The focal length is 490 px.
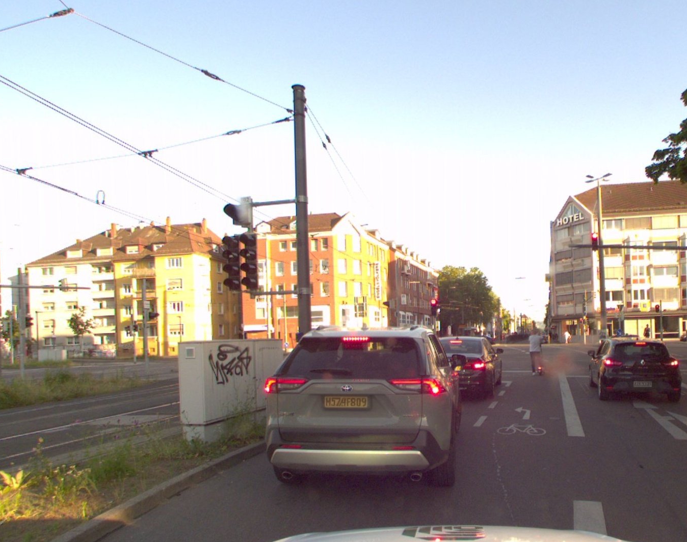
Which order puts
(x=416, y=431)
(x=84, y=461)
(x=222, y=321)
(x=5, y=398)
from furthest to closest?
(x=222, y=321)
(x=5, y=398)
(x=84, y=461)
(x=416, y=431)

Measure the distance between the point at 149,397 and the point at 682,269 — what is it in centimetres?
6325

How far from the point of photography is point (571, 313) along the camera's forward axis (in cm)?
6218

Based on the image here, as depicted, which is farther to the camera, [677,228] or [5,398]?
[677,228]

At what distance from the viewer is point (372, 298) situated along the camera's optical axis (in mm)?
75779

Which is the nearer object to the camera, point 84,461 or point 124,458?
point 124,458

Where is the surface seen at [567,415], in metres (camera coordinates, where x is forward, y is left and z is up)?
(8.38, -4.18, -2.63)

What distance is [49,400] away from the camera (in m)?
14.8

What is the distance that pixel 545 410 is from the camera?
29.6 ft

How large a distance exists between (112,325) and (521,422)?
87.0 metres

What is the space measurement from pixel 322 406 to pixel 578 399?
27.3 feet

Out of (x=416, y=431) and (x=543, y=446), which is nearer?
(x=416, y=431)

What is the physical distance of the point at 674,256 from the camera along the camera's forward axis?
56.5 m

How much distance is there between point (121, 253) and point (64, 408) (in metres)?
78.2

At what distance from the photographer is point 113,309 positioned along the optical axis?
84.4 metres

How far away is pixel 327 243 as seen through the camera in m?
73.6

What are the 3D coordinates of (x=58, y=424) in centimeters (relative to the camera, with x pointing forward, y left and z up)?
(1052, 539, -300)

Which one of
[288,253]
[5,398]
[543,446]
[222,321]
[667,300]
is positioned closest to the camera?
[543,446]

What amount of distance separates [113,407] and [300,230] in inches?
261

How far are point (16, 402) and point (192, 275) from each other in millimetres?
65014

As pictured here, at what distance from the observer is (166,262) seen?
79.6 metres

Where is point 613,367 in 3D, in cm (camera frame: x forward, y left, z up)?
(982, -594, -203)

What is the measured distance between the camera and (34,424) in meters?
10.7
